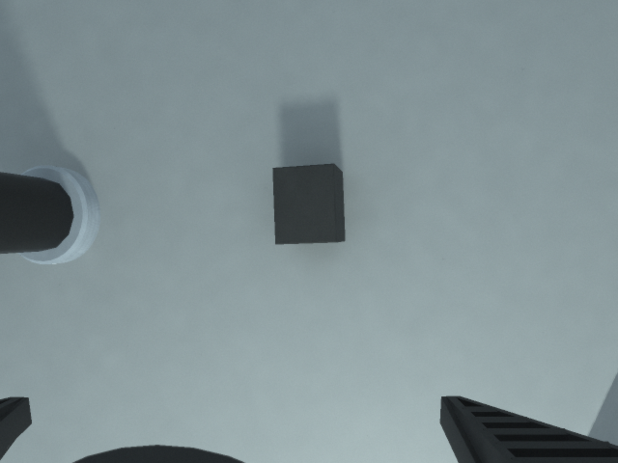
estimated depth of pixel (315, 381) (meters): 0.37
the block at (308, 204) to pixel (407, 231) dist (meters): 0.09
pixel (211, 433) / pixel (416, 270) distance (meters): 0.23
3D dist pixel (521, 94) to pixel (315, 381) (meters): 0.28
